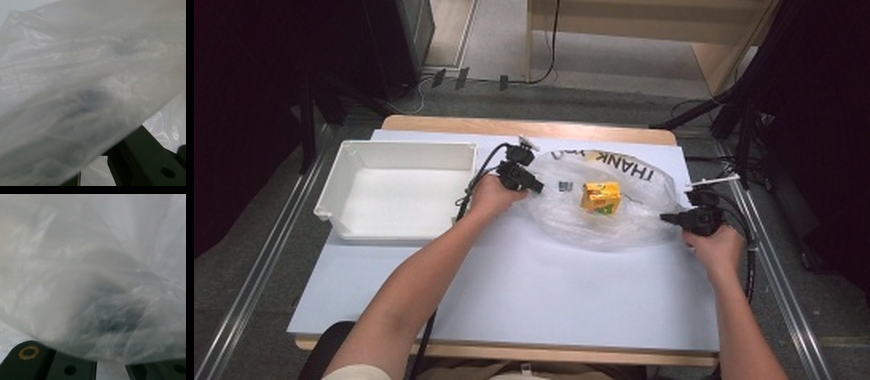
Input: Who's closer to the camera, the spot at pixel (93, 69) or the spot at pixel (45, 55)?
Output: the spot at pixel (45, 55)
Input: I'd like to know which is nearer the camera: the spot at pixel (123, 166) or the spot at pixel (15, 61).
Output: the spot at pixel (123, 166)
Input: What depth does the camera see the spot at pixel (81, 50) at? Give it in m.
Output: roughly 0.127 meters
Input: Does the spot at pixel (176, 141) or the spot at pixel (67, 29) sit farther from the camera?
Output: the spot at pixel (176, 141)
